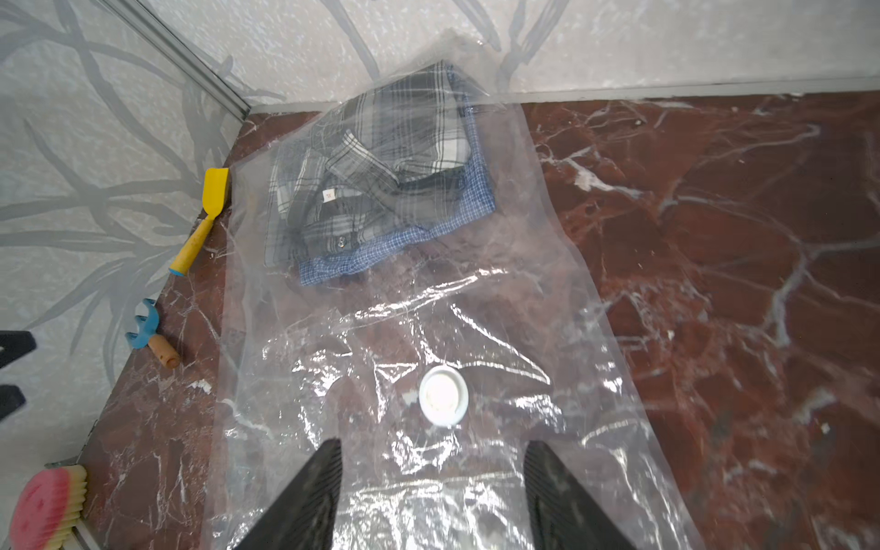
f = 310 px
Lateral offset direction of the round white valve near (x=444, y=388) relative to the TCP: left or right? right
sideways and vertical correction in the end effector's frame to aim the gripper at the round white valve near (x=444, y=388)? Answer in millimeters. right: 12mm, down: 157mm
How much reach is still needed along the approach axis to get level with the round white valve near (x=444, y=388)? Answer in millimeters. 181mm
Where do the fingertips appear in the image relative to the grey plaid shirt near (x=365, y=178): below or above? below
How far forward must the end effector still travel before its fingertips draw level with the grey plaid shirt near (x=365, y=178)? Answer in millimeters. 360mm
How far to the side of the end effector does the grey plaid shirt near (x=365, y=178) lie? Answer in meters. left: 0.093m
